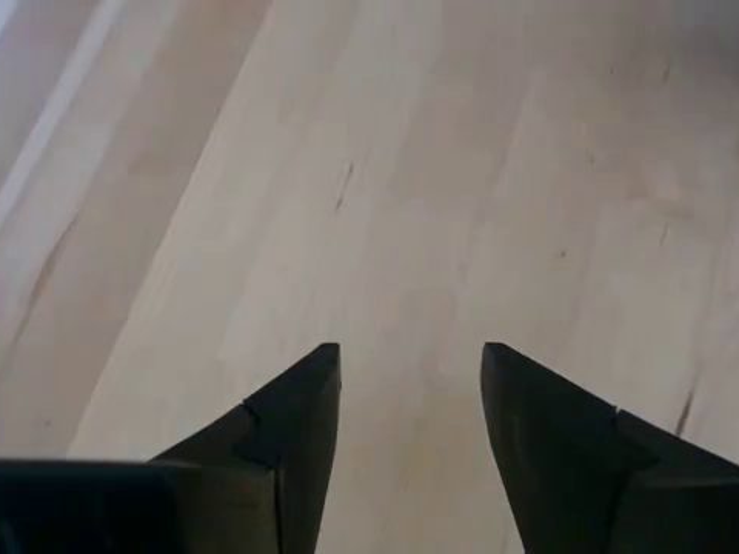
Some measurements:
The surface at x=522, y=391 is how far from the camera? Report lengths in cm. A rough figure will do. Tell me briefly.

The depth of the surface at x=522, y=391 is 8 cm.

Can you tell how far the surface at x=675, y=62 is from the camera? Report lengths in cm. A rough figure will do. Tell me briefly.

The depth at the surface at x=675, y=62 is 24 cm.

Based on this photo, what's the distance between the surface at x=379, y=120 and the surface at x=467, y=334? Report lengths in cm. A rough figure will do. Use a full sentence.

From the surface at x=379, y=120 to the surface at x=467, y=334 it is 11 cm.

